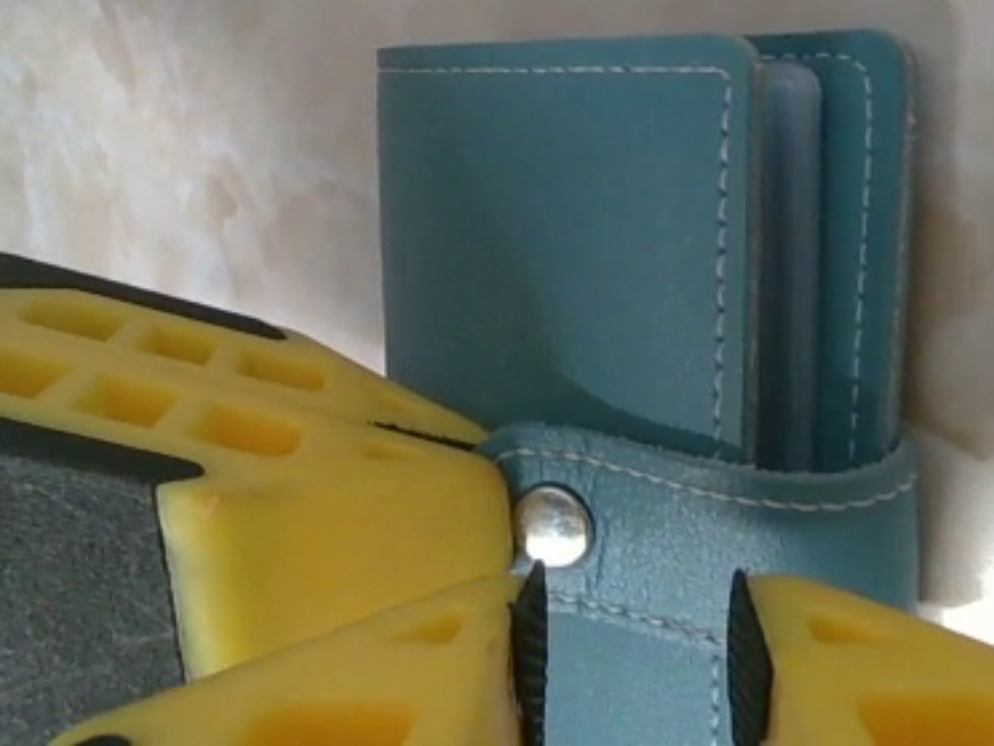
After a 1.2 centimeters push forward along its pointing axis, is the end effector still shy of the small metal snap at (551,517)? (Y/N)
Y
In which direction and by how much should the end effector translate sideways to align with the small metal snap at (551,517)?
Left: 0.9 centimeters
